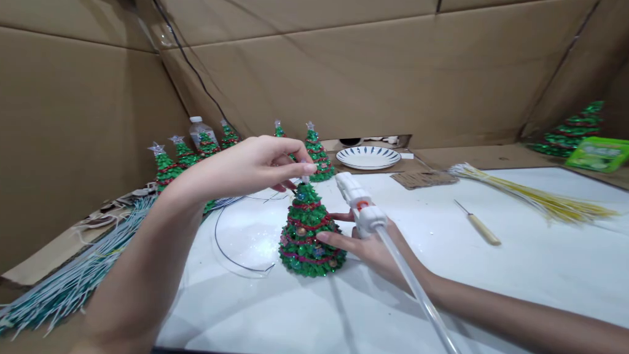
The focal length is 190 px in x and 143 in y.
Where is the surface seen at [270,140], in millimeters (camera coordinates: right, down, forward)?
(-39, -42, 164)

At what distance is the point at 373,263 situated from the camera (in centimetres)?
22.0

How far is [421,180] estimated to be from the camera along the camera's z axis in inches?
18.70

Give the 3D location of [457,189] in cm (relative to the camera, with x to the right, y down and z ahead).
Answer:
(30.2, 3.2, 44.4)

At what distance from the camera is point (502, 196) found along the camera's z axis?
41.0 centimetres

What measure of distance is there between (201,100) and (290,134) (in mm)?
315

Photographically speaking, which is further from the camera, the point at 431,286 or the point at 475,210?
the point at 475,210

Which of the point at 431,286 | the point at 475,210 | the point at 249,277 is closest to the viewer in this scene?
the point at 431,286

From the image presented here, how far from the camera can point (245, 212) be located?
41.3cm

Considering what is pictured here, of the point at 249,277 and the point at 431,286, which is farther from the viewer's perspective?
the point at 249,277

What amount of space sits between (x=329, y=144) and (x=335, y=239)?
597 mm

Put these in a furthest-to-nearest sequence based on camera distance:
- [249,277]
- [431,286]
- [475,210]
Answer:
[475,210], [249,277], [431,286]

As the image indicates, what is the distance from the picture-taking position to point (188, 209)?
0.141 metres

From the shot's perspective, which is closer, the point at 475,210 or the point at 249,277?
the point at 249,277

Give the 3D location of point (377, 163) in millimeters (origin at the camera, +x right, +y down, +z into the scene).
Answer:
(181, -54, 577)

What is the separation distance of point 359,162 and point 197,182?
50.5 centimetres

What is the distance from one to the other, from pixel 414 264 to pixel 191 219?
227 millimetres

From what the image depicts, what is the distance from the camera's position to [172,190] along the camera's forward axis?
133 millimetres

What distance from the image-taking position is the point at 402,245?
0.228m

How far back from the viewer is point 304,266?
0.272 meters

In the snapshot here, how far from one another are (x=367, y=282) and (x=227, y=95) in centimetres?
68.4

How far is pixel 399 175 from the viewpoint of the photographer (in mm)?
510

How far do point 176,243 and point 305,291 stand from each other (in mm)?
183
